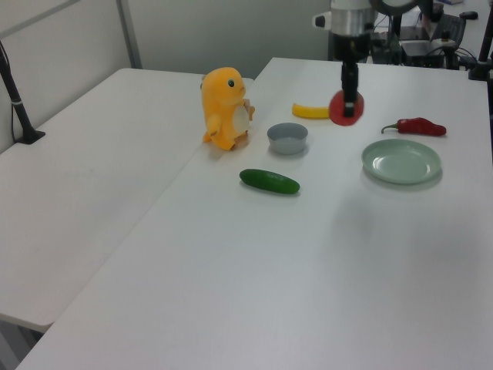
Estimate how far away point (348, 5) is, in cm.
90.6
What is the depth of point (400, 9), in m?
0.811
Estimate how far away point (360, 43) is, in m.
0.948
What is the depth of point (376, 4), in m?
0.821
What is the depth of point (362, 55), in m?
0.962
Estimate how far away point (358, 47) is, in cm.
95.1
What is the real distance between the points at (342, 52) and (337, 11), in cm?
8.3
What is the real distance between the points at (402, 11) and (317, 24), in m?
0.219
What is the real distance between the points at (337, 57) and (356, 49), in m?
0.041
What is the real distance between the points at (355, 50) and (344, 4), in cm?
9.4
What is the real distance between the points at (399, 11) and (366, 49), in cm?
15.1
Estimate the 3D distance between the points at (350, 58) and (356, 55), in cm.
1.1
